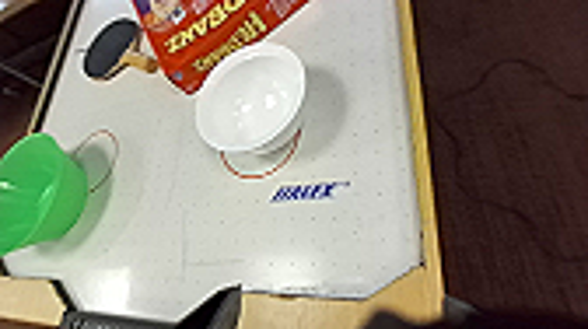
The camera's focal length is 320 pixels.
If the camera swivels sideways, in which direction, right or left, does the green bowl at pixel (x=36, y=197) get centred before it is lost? left
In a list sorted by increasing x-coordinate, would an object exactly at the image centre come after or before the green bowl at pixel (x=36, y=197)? after
